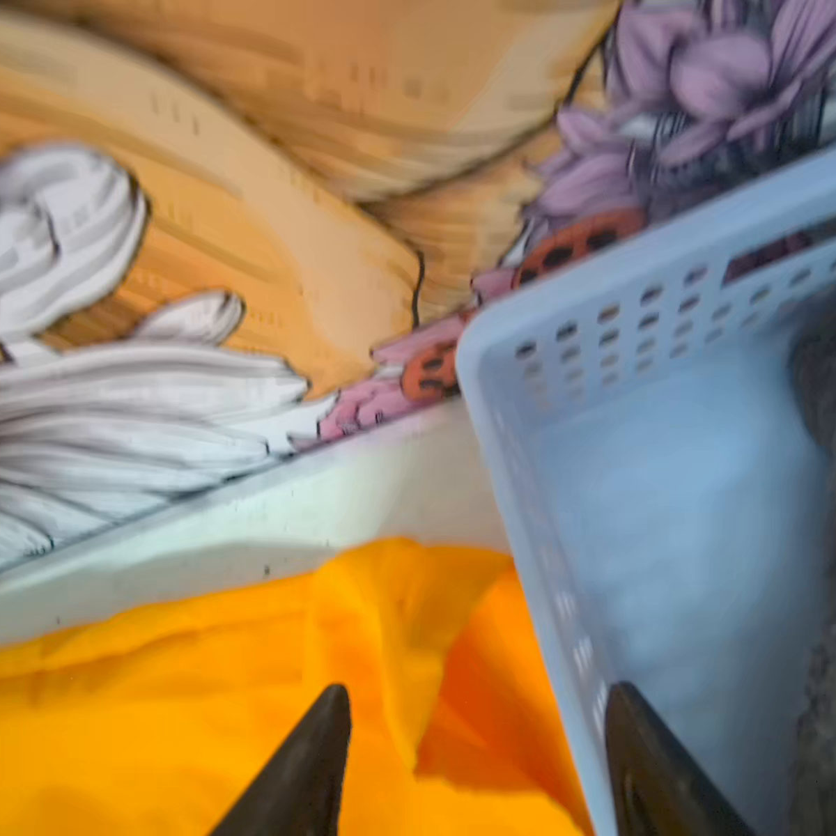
fingertip-to-cloth @ <112, 726> lateral offset - left: 168 millimetres
fingertip-to-pale blue perforated basket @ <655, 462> lateral offset - right: 78 millimetres
forward gap from fingertips along the tool axis to the pale blue perforated basket - 114 millimetres
fingertips to the cloth @ <112, 726> along approach axis - 78 millimetres
the cloth @ <112, 726> up/down from approach axis (gripper frame) - down: 120 millimetres
